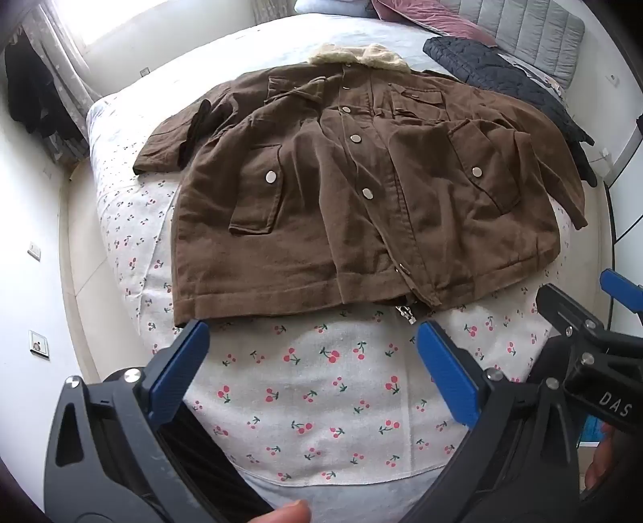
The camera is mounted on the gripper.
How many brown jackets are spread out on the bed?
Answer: One jacket
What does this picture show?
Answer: A brown jacket with a pale fluffy collar lies spread out on a bed with a white cherry-print cover, with two blue-padded grippers in the foreground.
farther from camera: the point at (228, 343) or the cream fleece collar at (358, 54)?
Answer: The cream fleece collar at (358, 54).
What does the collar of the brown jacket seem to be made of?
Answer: It seems to be made of a fluffy, cream-coloured fleece.
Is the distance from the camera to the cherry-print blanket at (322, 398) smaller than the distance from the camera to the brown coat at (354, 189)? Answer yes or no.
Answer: Yes.
